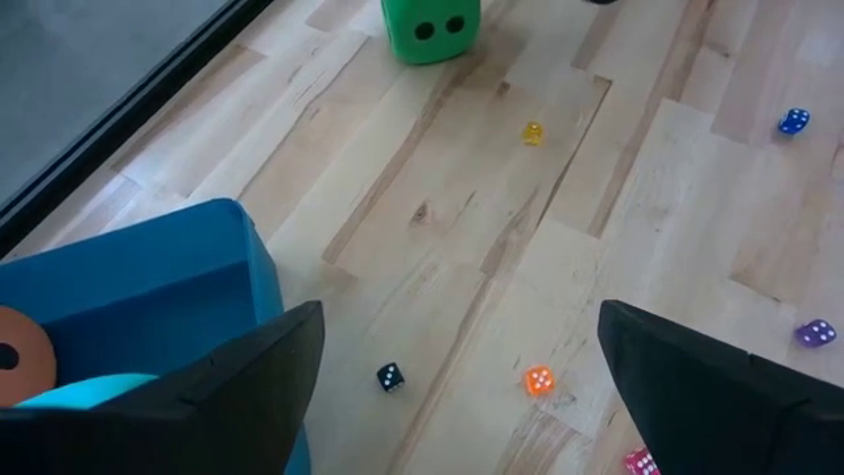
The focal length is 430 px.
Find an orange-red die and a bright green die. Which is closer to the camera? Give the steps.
Orange-red die: at (537, 380), depth ≈ 26.7 cm
Bright green die: at (431, 25), depth ≈ 36.8 cm
Compare the depths: 26.7 < 36.8
Closer: orange-red die
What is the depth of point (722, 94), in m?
0.362
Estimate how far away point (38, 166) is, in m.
0.367
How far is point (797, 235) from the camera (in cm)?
30.1
